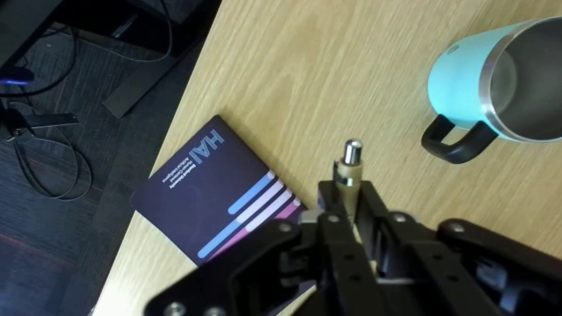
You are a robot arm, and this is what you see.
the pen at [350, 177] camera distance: 156 millimetres
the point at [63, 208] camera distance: 1212 millimetres
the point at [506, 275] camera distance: 103 millimetres
